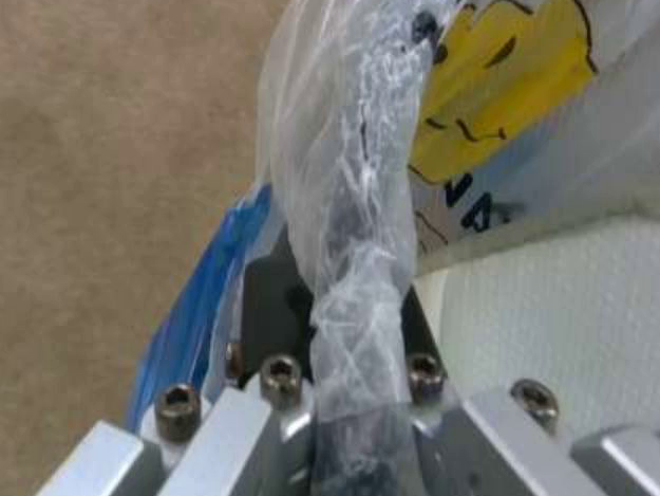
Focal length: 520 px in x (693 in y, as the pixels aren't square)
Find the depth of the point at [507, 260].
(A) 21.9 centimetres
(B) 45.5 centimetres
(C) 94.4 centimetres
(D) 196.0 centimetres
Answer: A
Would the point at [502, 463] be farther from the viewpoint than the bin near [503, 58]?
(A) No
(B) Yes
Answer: A
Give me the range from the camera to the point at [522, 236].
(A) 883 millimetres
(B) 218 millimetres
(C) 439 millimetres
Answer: B
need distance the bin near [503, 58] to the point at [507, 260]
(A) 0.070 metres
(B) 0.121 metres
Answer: A
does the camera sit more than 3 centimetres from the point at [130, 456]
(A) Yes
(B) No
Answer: A
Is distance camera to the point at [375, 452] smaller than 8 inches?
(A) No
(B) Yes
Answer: B
